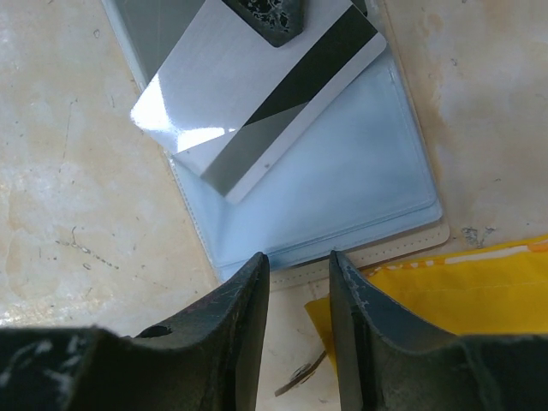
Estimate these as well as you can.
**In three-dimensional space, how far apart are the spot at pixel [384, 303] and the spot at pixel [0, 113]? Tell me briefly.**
About 18cm.

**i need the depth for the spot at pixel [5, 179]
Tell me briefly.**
Somewhere near 18cm.

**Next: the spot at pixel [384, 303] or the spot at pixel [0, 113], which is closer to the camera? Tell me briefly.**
The spot at pixel [384, 303] is in front.

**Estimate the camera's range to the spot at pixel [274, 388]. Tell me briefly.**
Estimated at 17cm.

